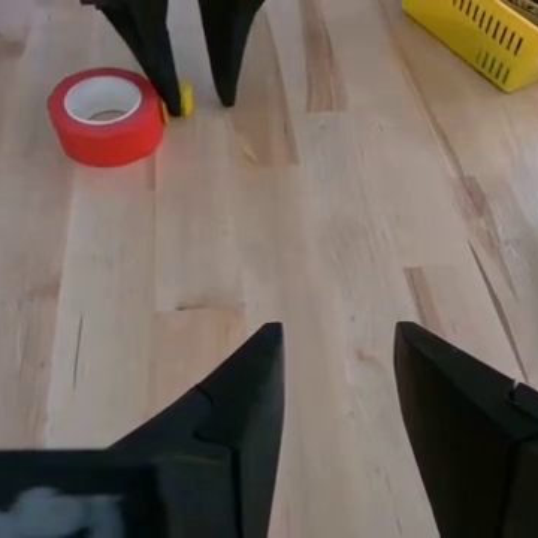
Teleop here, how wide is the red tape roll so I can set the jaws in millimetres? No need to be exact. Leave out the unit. 60
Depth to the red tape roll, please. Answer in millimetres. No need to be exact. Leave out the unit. 273
